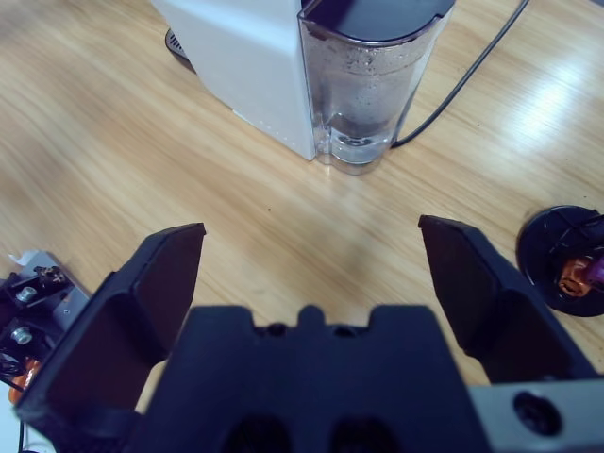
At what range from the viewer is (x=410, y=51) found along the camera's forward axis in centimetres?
16.6

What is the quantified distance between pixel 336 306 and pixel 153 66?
40.3 centimetres

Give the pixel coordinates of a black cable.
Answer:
(473,67)

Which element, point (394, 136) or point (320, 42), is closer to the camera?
point (320, 42)

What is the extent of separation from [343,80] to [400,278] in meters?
0.189

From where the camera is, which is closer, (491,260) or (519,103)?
(491,260)

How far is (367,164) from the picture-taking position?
0.986 feet

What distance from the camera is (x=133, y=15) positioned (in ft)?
1.350

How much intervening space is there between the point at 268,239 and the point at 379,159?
149 millimetres

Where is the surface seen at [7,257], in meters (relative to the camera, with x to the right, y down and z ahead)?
(-0.369, 0.021, 0.329)

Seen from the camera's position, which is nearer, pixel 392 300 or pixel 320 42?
pixel 320 42

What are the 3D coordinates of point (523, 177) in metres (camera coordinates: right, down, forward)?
(0.230, -0.067, 0.300)

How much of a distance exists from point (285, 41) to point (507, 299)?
0.644ft

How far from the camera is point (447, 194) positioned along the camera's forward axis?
30.3 centimetres

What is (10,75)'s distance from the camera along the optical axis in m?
0.408

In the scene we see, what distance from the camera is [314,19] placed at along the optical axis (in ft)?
0.534

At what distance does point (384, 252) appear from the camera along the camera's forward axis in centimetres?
29.3

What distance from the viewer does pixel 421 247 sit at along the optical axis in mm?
291
